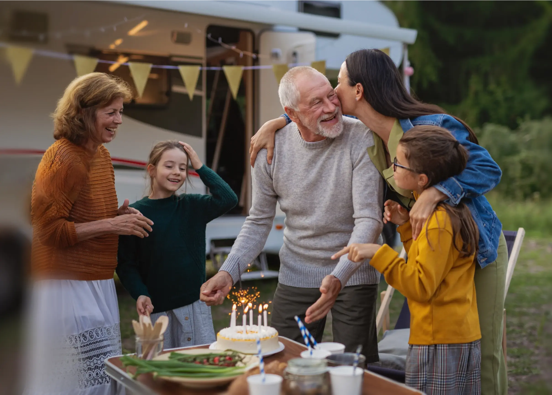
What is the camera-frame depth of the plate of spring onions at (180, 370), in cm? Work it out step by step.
Edges: (123, 364), (258, 364)
Physical span parallel to the image plane ≈ 37.4 cm
Span in pixels = 258 - 123 = 135 px
Focal length ≈ 600 px
Distance from the camera = focal length × physical span / span in pixels = 600 × 37.4 / 135 = 166.2 cm
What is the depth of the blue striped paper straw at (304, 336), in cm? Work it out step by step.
Edges: (295, 315), (311, 355)
Physical span parallel to the image plane ≈ 12.1 cm
Span in pixels = √((311 - 295)² + (355 - 315)²) = 43 px
Distance from the camera = focal length × physical span / span in pixels = 600 × 12.1 / 43 = 168.8 cm
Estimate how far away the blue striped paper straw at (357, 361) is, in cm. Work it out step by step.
Edges: (359, 344), (354, 374)
Physical span parallel to the image plane ≈ 7.5 cm
Span in pixels = √((359 - 354)² + (374 - 344)²) = 30 px
Distance from the camera = focal length × physical span / span in pixels = 600 × 7.5 / 30 = 150.0 cm
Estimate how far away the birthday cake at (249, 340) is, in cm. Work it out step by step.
Edges: (216, 338), (278, 338)
Physical span parallel to the image plane ≈ 19.5 cm
Span in pixels = 278 - 216 = 62 px
Distance from the camera = focal length × physical span / span in pixels = 600 × 19.5 / 62 = 188.7 cm
